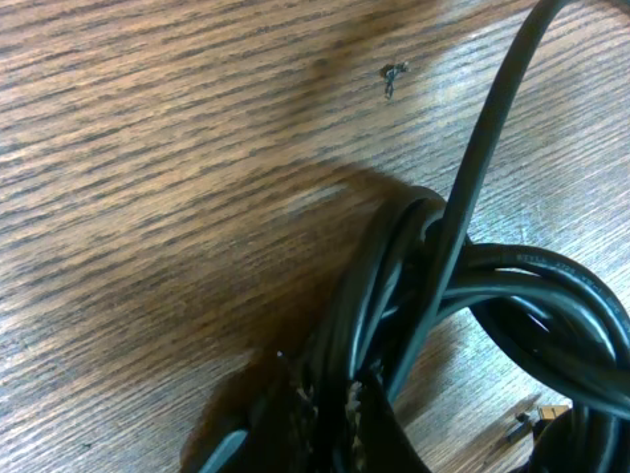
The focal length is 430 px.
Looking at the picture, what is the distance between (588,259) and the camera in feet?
0.531

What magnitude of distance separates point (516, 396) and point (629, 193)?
92 mm

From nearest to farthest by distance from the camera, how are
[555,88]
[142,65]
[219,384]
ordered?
[142,65] → [219,384] → [555,88]

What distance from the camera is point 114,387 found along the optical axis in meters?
0.094

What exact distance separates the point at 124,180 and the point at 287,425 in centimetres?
5.6

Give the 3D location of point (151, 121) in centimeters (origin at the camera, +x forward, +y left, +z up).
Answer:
(8.7, 3.2, 2.3)

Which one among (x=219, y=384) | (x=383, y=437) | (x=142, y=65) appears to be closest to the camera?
(x=383, y=437)

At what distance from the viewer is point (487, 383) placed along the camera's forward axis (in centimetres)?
15.0

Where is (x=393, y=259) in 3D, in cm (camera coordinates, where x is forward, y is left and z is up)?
(9.6, -1.8, -0.5)

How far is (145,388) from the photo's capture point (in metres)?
0.097

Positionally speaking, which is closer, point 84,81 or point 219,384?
point 84,81

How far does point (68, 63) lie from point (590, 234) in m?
0.173

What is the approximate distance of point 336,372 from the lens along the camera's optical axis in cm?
8.8

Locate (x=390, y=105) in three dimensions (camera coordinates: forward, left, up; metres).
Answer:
(0.109, -0.019, 0.033)

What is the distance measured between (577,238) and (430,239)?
0.090m

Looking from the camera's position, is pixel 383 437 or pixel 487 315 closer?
pixel 383 437

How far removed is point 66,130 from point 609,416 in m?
0.136

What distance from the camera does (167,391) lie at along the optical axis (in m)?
0.099

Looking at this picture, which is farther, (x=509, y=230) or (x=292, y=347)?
(x=509, y=230)

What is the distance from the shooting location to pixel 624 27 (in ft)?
0.471

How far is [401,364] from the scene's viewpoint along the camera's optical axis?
0.096 meters

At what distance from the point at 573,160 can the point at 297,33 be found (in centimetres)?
10.8

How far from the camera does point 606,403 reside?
3.79 inches
